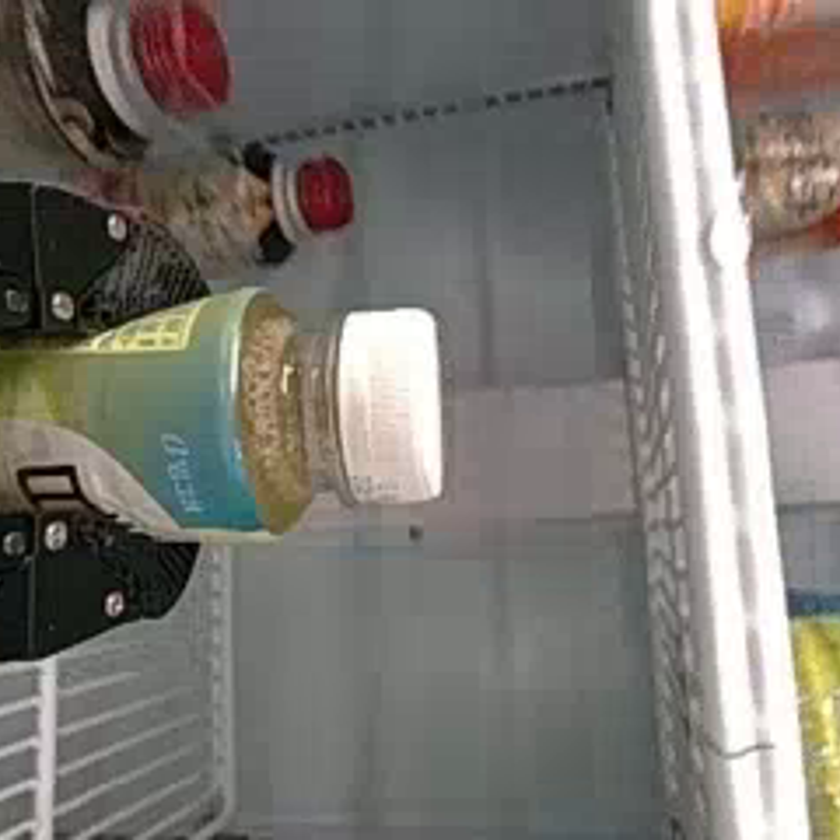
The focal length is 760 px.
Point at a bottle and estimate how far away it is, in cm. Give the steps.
Position in the image: (183, 425)
Edges: (121, 331), (134, 527)
Apparent span = √((134 − 121)² + (527 − 331)²) = 196 px
Real span ≈ 3.8 cm
Distance = focal length × real span ÷ apparent span = 760 × 3.8 ÷ 196 = 14.7 cm
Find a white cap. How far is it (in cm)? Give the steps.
Position in the image: (390, 341)
Edges: (386, 314), (394, 502)
Apparent span = √((394 − 386)² + (502 − 314)²) = 188 px
Real span ≈ 3.7 cm
Distance = focal length × real span ÷ apparent span = 760 × 3.7 ÷ 188 = 15.0 cm
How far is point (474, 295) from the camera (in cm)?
51.9
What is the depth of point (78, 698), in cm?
41.4
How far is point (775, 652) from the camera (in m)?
0.130
